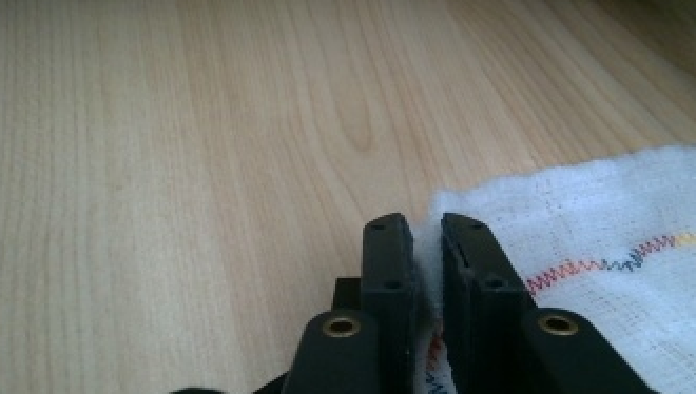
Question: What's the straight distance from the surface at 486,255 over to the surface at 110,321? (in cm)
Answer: 8.4 cm

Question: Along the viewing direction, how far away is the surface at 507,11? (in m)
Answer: 0.166 m

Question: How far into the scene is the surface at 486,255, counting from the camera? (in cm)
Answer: 8.1 cm

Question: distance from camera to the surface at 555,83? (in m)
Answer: 0.149 m

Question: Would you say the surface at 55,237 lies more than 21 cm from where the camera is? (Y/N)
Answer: N

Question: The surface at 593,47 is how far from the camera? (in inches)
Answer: 6.3 in

